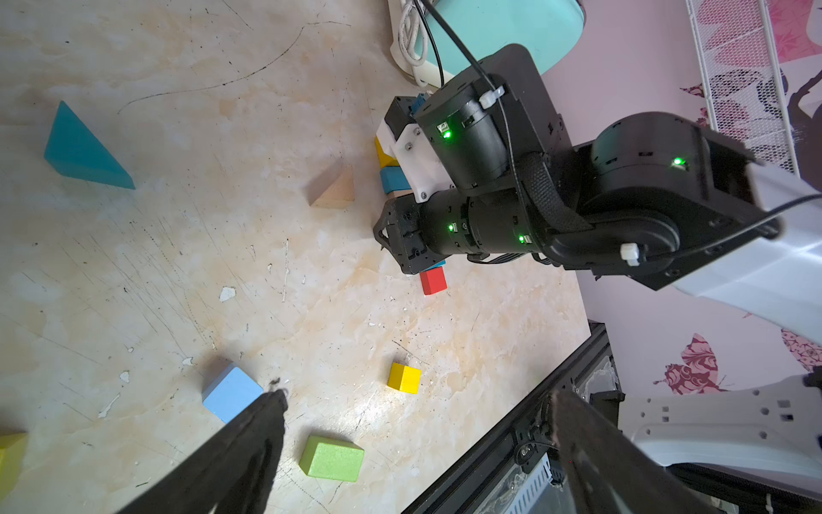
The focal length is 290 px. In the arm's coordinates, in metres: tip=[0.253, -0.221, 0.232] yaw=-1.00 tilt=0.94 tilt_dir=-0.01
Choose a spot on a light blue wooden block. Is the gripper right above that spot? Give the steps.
Light blue wooden block: pixel (232, 391)
Going straight down, the gripper lands at: (270, 360)
Error right in the picture ≈ -0.032 m
Error up in the picture ≈ -0.018 m
Picture right, in the arm's axes = (cos(yaw), sin(yaw)) = (cos(-1.00), sin(-1.00)) = (0.540, -0.841)
Picture up, in the arm's axes = (-sin(yaw), cos(yaw)) = (0.841, 0.540)
Move = error right × picture right + error up × picture up = -0.032 × (0.540, -0.841) + (-0.018) × (0.841, 0.540) = (-0.032, 0.017) m
New position = tip + move = (0.253, -0.221) + (-0.032, 0.017) = (0.221, -0.204) m
Length of the move = √((-0.032)² + 0.017²) = 0.036 m
Lined up (within 0.02 m)? 0.036 ≥ 0.02, so no
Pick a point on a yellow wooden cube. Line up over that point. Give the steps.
Yellow wooden cube: pixel (403, 379)
Going straight down, the gripper lands at: (270, 360)
Error right in the picture ≈ 0.133 m
Error up in the picture ≈ -0.024 m
Picture right, in the arm's axes = (cos(yaw), sin(yaw)) = (cos(-1.00), sin(-1.00)) = (0.540, -0.841)
Picture up, in the arm's axes = (-sin(yaw), cos(yaw)) = (0.841, 0.540)
Move = error right × picture right + error up × picture up = 0.133 × (0.540, -0.841) + (-0.024) × (0.841, 0.540) = (0.052, -0.125) m
New position = tip + move = (0.253, -0.221) + (0.052, -0.125) = (0.305, -0.346) m
Length of the move = √(0.052² + (-0.125)²) = 0.135 m
Lined up to begin with (within 0.02 m)? 0.135 ≥ 0.02, so no
